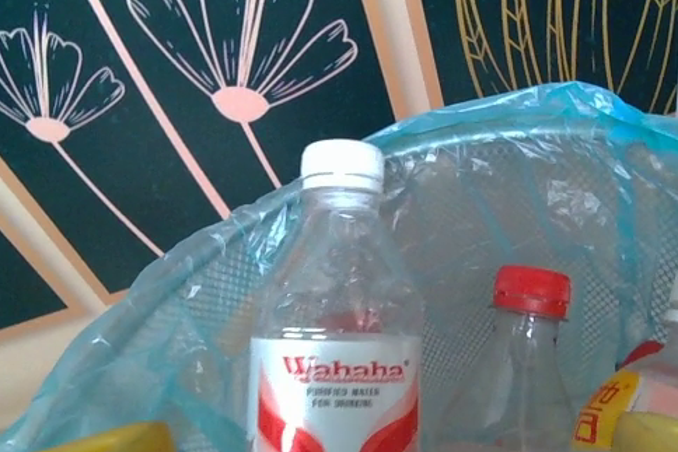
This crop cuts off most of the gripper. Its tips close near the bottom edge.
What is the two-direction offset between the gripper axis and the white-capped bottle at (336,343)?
1.6cm left, 3.8cm down.

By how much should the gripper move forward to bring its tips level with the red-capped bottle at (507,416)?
8.7cm.

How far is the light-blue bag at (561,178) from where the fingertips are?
15.9cm.

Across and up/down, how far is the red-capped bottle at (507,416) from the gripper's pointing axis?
4.6cm right, 7.7cm down.

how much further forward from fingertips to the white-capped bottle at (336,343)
7.9cm.

